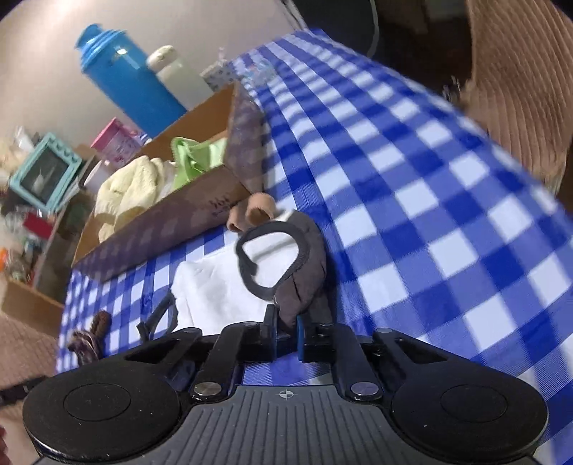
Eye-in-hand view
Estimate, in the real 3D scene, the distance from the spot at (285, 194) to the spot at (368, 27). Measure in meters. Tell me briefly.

approx 0.890 metres

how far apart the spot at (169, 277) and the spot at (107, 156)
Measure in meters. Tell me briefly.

Just about 0.465 metres.

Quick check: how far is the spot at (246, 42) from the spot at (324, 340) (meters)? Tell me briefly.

~1.283 metres

